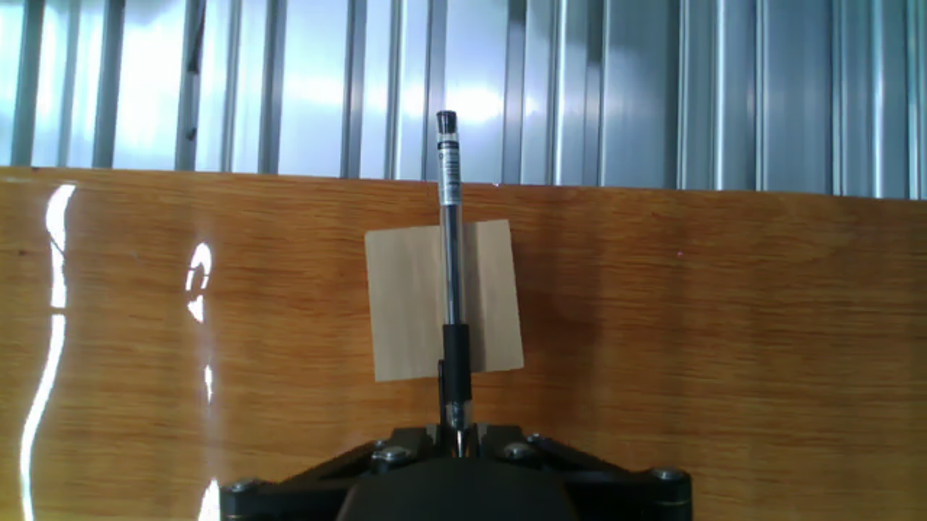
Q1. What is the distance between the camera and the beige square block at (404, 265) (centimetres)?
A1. 26 cm

